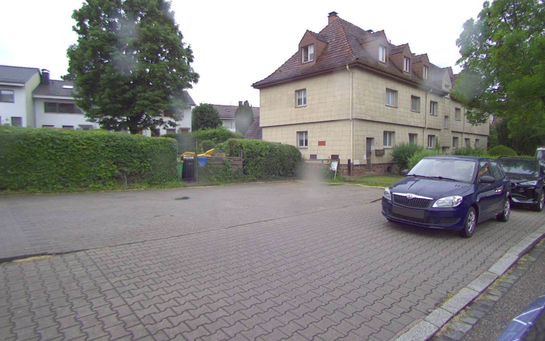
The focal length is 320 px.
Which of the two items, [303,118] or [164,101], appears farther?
[164,101]

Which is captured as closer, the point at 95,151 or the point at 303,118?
the point at 95,151

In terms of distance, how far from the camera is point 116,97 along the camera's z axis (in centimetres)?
2692

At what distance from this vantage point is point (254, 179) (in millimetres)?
16284

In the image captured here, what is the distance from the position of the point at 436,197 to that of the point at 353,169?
12419 millimetres

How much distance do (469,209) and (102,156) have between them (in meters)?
11.3

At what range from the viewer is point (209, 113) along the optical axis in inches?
2047

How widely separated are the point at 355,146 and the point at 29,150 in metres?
14.8

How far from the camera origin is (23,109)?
3323cm

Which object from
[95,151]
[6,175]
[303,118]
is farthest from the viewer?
[303,118]

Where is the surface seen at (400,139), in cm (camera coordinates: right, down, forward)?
(871, -201, 2154)

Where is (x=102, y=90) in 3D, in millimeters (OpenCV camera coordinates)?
(-14211, -6439, 26121)

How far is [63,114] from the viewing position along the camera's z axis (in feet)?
124

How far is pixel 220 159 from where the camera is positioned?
1482 centimetres

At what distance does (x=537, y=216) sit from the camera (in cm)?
816

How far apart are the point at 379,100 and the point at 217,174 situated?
11.0m

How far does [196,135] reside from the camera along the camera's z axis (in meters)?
29.6

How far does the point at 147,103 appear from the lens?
25.6 meters

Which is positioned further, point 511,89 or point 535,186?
point 511,89

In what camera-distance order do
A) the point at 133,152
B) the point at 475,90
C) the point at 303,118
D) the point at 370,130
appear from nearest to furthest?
the point at 133,152, the point at 475,90, the point at 370,130, the point at 303,118

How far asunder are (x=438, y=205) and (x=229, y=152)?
12.4 meters

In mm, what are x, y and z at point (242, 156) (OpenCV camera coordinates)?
(-1502, -657, 15761)

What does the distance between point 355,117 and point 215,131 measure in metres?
13.7
